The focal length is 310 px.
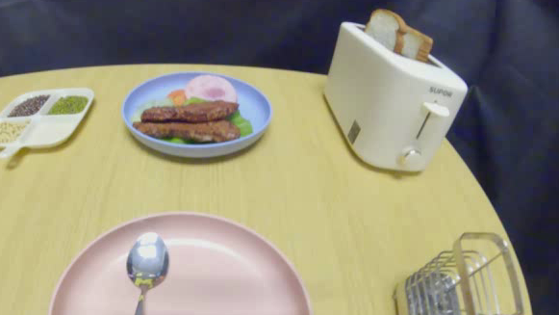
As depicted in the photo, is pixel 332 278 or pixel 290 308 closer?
pixel 290 308

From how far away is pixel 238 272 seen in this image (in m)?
0.250

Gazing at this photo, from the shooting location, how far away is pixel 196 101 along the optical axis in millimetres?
428

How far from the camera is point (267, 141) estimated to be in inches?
16.78

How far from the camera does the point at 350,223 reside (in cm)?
33.6

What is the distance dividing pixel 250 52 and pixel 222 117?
35.6 cm

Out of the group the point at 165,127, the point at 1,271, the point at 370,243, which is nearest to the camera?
the point at 1,271

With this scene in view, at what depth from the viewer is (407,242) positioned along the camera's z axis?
0.332 meters

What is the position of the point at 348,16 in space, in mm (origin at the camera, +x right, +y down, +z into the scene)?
(192, -384, 658)

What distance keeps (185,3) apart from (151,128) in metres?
0.400

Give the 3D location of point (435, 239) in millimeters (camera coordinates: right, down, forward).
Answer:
(206, 104, 345)

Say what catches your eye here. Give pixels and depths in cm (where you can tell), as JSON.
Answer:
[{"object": "spoon", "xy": [138, 310], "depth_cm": 19.1}, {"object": "pink plate", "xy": [227, 300], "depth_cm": 22.8}, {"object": "cream toaster", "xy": [393, 99], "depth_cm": 34.8}, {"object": "wire cutlery holder", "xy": [452, 300]}]

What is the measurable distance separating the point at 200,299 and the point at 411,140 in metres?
0.325

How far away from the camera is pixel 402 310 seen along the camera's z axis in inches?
9.70

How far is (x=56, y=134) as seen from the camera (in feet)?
1.079

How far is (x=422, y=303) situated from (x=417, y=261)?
2.78 inches

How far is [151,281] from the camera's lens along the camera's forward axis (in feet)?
0.717

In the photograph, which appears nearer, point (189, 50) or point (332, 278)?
point (332, 278)
